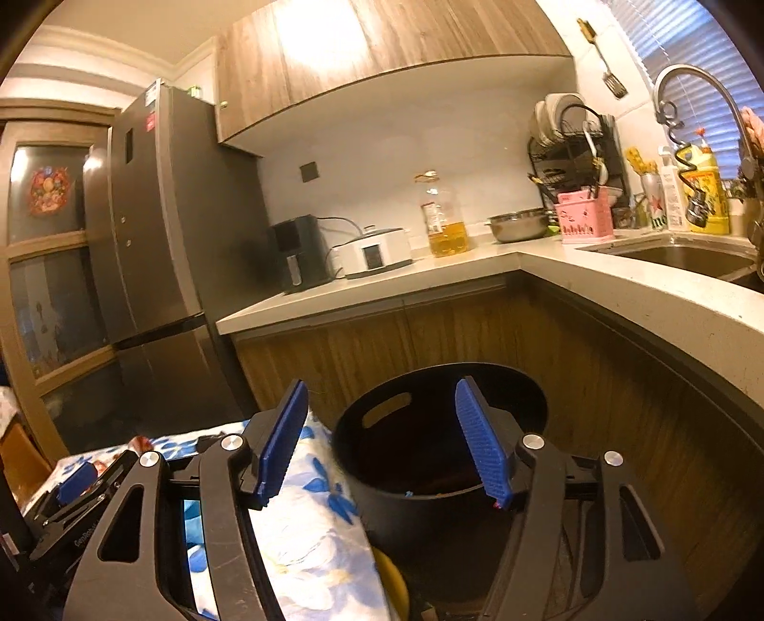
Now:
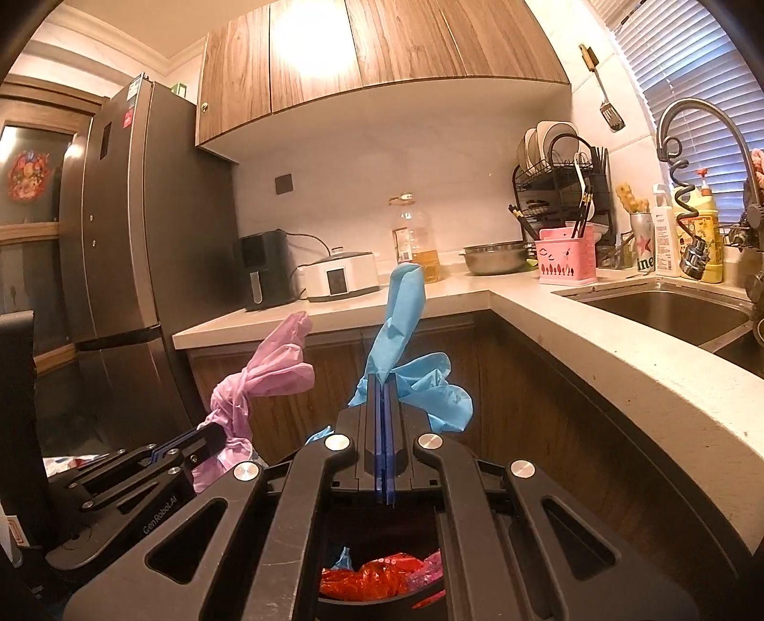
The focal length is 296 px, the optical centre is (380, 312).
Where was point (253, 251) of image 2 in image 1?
[287, 236]
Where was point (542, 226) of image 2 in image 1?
[560, 192]
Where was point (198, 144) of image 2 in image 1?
[222, 140]
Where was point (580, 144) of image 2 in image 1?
[588, 113]
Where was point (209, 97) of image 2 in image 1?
[226, 95]
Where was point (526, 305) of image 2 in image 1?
[553, 258]
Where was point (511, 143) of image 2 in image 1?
[523, 117]
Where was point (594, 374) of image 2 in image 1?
[617, 301]
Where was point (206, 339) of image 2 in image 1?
[250, 322]
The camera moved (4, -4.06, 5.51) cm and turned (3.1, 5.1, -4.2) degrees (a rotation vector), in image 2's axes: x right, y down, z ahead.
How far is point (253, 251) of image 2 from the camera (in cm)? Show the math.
Same point in image 1: (287, 236)
Lens distortion: too large to triangulate
Depth by eye ≈ 107.1 cm
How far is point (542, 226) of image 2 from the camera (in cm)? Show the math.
Same point in image 1: (560, 192)
Lens distortion: too large to triangulate
Depth by eye ≈ 108.7 cm
